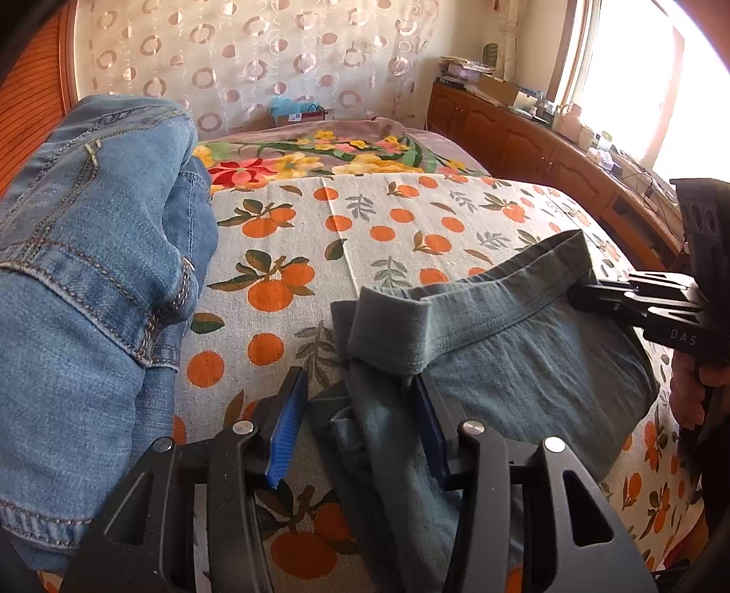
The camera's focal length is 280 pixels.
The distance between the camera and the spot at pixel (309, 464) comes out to eleven centimetres.
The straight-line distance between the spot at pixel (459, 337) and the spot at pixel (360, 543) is ten centimetres.
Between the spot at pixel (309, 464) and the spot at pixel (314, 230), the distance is fifteen centimetres.
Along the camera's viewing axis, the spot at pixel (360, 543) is nine centimetres out.
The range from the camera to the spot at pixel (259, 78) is one hundred twenty-three centimetres.
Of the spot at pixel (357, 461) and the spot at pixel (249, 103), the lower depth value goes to the spot at pixel (357, 461).
